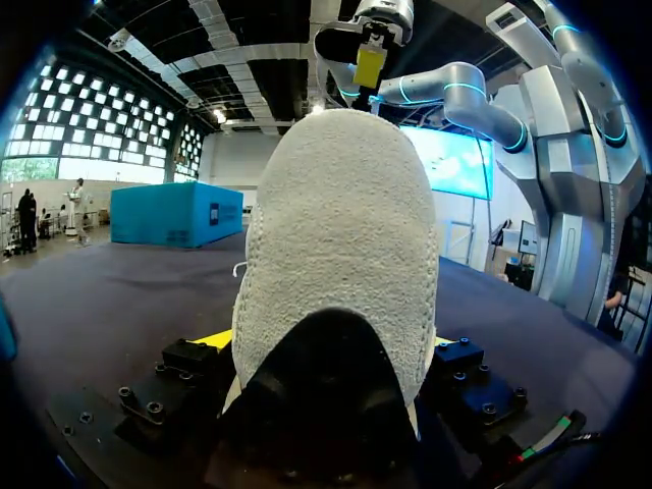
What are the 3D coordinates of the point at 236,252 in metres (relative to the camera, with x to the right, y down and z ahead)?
(-0.176, 0.005, 0.410)

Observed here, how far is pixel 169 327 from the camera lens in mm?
128

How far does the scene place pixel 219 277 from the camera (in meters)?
0.26

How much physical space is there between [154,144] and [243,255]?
21.187 ft

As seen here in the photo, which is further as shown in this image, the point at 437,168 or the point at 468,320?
the point at 437,168

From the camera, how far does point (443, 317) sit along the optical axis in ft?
0.63

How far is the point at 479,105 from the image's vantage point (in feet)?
1.10

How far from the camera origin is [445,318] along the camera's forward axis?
189 millimetres

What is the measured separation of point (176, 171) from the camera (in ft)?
16.34

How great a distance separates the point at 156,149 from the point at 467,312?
6806 mm

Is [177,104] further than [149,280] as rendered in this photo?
Yes

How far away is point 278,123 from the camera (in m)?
5.60

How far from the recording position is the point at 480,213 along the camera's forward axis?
2674 mm

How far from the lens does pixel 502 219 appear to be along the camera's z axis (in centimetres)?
229.6

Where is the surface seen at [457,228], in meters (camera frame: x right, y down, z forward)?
(2.114, -0.331, 2.928)

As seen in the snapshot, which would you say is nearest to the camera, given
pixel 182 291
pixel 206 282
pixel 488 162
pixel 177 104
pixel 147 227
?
pixel 182 291

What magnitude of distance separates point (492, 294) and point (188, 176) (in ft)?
23.68

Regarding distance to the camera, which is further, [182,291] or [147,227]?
[147,227]

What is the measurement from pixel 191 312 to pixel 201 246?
31.1 centimetres

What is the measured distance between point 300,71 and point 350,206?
17.478 feet

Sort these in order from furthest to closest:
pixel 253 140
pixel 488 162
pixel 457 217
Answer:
pixel 253 140
pixel 457 217
pixel 488 162

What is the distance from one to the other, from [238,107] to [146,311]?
6502mm

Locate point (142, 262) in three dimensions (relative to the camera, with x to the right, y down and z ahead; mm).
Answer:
(-298, 21, 259)
